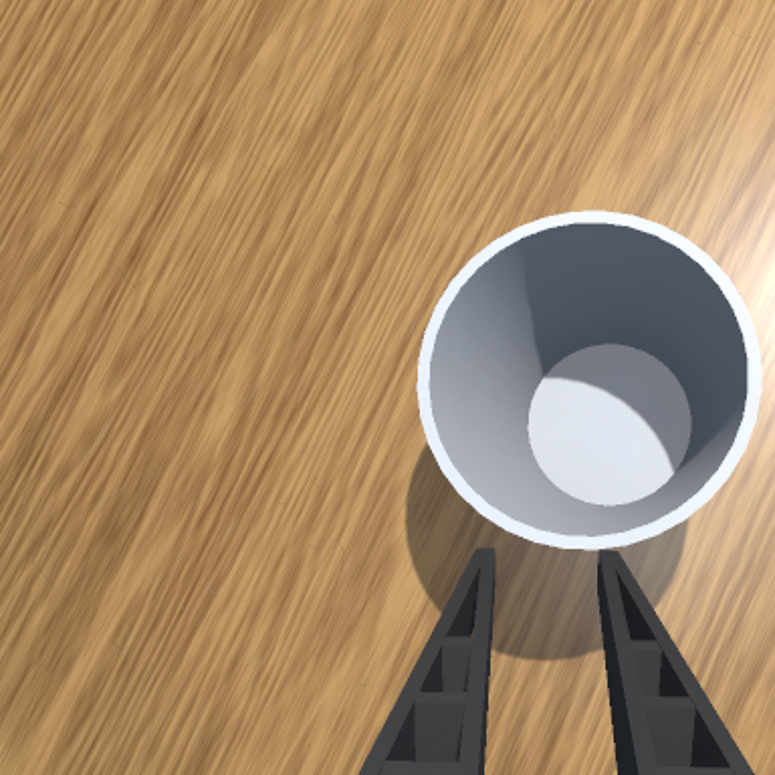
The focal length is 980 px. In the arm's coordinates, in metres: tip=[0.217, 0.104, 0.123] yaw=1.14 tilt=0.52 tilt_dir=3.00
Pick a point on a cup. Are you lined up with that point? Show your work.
Cup: pixel (590, 380)
Spot straight below the gripper: (614, 569)
Gap right in the image ≈ -0.008 m
Gap up in the image ≈ 0.058 m
Image right, in the arm's axes = (cos(yaw), sin(yaw)) = (cos(1.14), sin(1.14)) = (0.418, 0.909)
Image up, in the arm's axes = (-sin(yaw), cos(yaw)) = (-0.909, 0.418)
Move = gap right · image right + gap up · image up = -0.008 · (0.418, 0.909) + 0.058 · (-0.909, 0.418) = (-0.056, 0.017) m
New position = tip + move = (0.217, 0.104) + (-0.056, 0.017) = (0.161, 0.121) m
Distance to move = √((-0.056)² + 0.017²) = 0.059 m
Lined up (within 0.02 m)? 0.059 ≥ 0.02, so no
